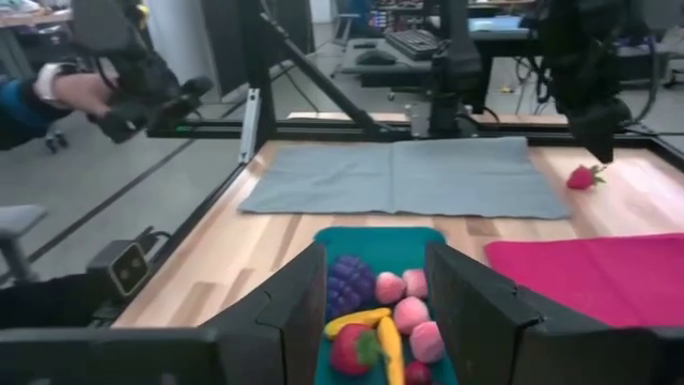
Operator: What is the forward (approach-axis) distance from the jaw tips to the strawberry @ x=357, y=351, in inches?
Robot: 4.4 inches more.
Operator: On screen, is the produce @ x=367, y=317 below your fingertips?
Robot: Yes.
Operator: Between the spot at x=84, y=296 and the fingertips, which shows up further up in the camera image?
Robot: In the camera image, the fingertips appear further up.
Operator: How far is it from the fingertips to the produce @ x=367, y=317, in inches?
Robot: About 8.8 inches from the produce @ x=367, y=317.
